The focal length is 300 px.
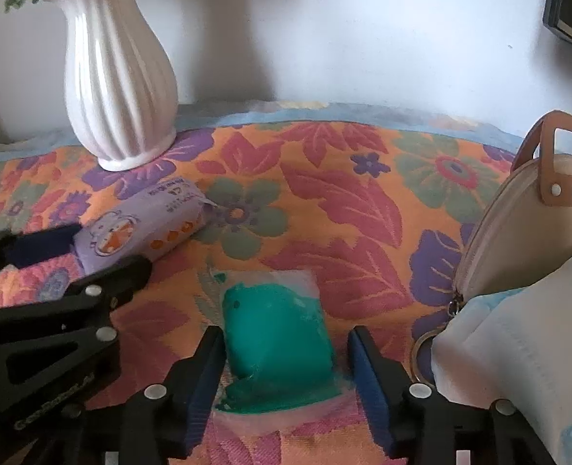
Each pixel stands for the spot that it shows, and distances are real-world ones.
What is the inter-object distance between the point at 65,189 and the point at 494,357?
0.967 ft

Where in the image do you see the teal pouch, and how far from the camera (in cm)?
(276, 331), 9.7 cm

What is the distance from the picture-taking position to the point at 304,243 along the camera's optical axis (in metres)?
0.161

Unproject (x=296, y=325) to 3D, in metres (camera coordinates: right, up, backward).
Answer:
(0.004, -0.032, -0.099)

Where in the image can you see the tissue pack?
(563, 350)

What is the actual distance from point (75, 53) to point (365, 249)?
0.764 feet

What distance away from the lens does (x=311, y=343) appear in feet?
0.320

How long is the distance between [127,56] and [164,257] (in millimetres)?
140

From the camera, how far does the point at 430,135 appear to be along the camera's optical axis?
0.788 feet

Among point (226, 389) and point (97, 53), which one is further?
point (97, 53)

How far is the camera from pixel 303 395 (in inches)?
3.71

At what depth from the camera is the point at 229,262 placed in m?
0.153

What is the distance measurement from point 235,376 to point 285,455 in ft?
0.127

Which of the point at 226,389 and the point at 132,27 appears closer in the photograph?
the point at 226,389

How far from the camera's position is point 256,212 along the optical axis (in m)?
0.178

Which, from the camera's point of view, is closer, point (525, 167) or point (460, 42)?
point (525, 167)

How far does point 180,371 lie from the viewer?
8.0cm

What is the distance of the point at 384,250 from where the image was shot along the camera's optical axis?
0.158m

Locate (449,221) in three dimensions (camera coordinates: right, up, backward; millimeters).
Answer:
(104, 9, -172)
